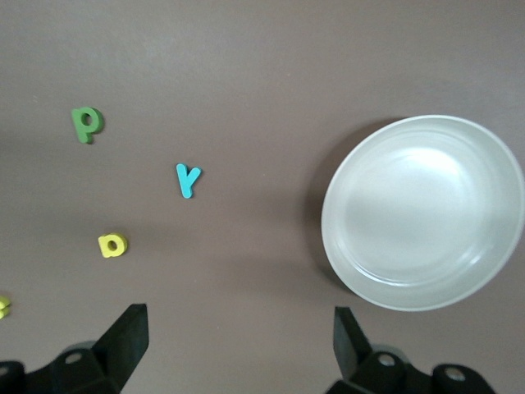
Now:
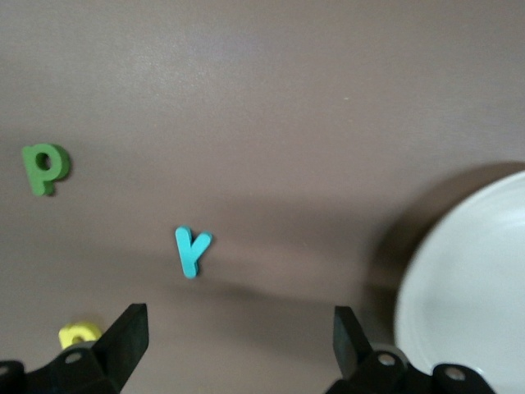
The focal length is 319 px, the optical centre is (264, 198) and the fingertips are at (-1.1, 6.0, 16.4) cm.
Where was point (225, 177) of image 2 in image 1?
[209, 129]
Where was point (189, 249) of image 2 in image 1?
[185, 178]
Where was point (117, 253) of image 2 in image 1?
[137, 182]
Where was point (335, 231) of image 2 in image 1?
[283, 165]
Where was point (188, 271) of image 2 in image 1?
[185, 193]
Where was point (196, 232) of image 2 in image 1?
[190, 167]
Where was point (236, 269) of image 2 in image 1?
[218, 192]
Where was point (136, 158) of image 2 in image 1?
[148, 116]
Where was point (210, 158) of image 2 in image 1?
[198, 116]
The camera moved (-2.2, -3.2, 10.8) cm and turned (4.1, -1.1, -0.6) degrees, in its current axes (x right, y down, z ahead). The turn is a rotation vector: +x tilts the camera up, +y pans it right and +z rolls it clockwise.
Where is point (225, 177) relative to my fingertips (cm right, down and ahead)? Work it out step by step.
In image 1: (209, 129)
Lens distortion: small
Corrected for the turn = (209, 129) rotated by (-4.1, 1.1, 0.6) degrees = (217, 152)
Disparity in y = 152 - 177 = -25 px
Pixels from centre = 152 - 198 = -46 px
Depth = (focal length * move down - pixels from centre * move ahead) / disparity = (319 * (-3.2) - (-46) * 10.8) / (-25) = (-1020.8 - (-496.8)) / (-25) = -524 / (-25) = 21.0 cm
Right of the camera = (x - centre x) * depth / focal length = (225 - 264) * 21.0 / 319 = -2.6 cm
Down from the camera = (y - centre y) * depth / focal length = (177 - 198) * 21.0 / 319 = -1.4 cm
From the fingertips = (right, down, depth) - fingertips = (-2.6, -1.4, 21.0) - (-1.1, 6.0, 16.4) = (-1.5, -7.4, 4.6) cm
Between the fingers? no
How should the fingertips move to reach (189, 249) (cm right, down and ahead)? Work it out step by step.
In image 1: (185, 178)
Lens distortion: small
Corrected for the turn = (185, 178) rotated by (-4.1, 1.1, 0.6) degrees = (192, 200)
Disparity in y = 200 - 249 = -49 px
Pixels from centre = 200 - 198 = 2 px
Depth = (focal length * move down - pixels from centre * move ahead) / disparity = (319 * (-3.2) - 2 * 10.8) / (-49) = (-1020.8 - 21.6) / (-49) = -1042.4 / (-49) = 21.3 cm
Right of the camera = (x - centre x) * depth / focal length = (189 - 264) * 21.3 / 319 = -5.0 cm
Down from the camera = (y - centre y) * depth / focal length = (249 - 198) * 21.3 / 319 = 3.4 cm
From the fingertips = (right, down, depth) - fingertips = (-5.0, 3.4, 21.3) - (-1.1, 6.0, 16.4) = (-3.9, -2.6, 4.9) cm
Between the fingers? no
